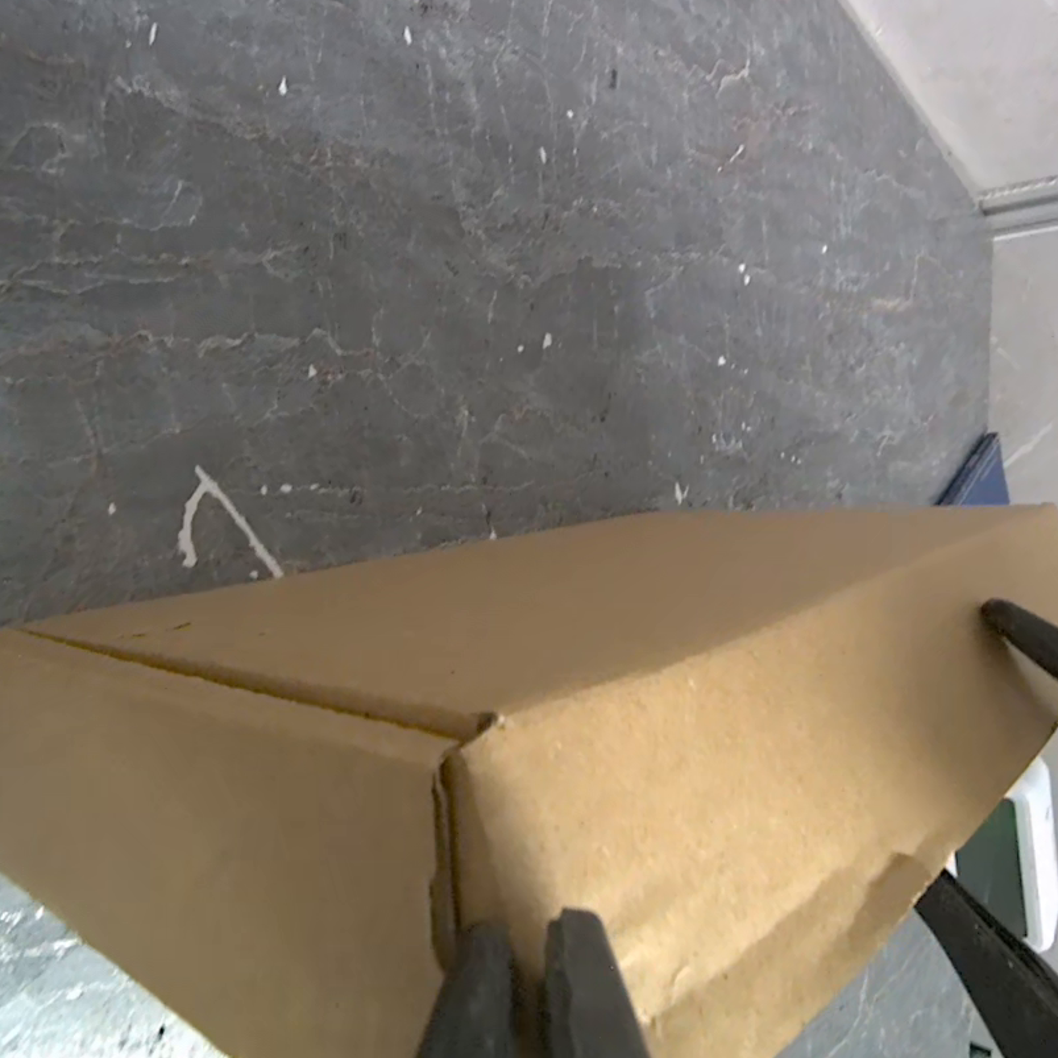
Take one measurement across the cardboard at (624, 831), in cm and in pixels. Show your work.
Real span ≈ 19.7 cm
Edges: (67, 923), (1026, 766)
Span in pixels = √((1026 − 67)² + (923 − 766)²) = 972 px
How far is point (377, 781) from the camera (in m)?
0.098
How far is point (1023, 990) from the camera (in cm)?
18.0
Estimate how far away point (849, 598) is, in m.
0.163
